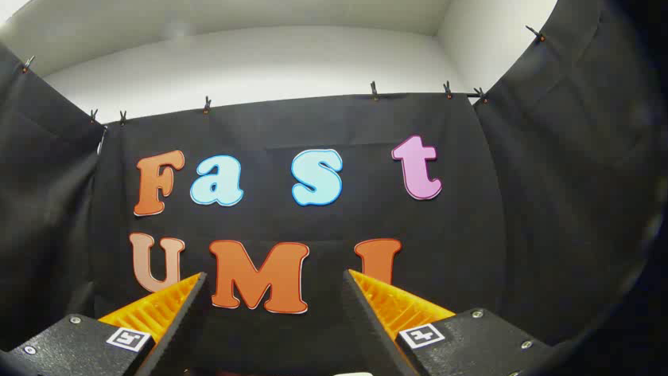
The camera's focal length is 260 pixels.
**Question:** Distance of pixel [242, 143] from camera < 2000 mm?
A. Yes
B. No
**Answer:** A

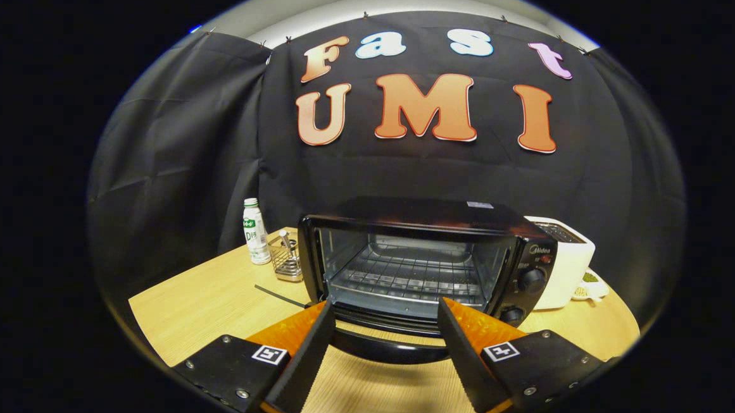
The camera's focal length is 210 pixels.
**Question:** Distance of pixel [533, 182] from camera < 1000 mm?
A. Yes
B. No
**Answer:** A

